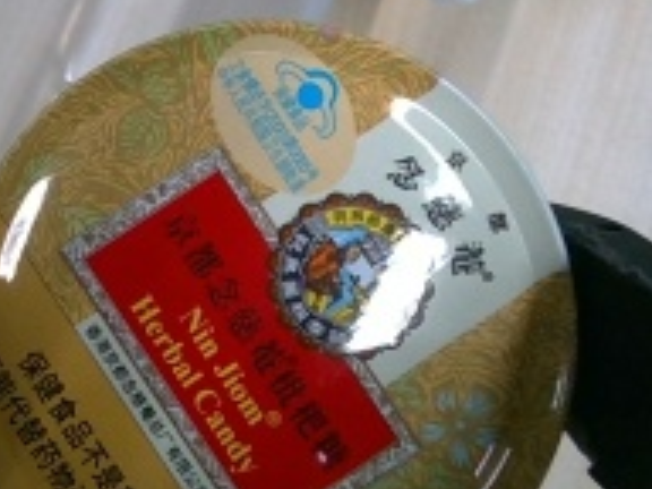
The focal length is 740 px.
Query: Would you say pixel (103, 331) sits under 0.052 meters away from the camera?
Result: No
Query: At which pixel can you see the round gold candy tin, and how far away, in meters?
Result: (263, 314), 0.077 meters
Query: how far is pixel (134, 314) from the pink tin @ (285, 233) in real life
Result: Not in frame
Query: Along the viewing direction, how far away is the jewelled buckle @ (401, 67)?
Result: Not visible
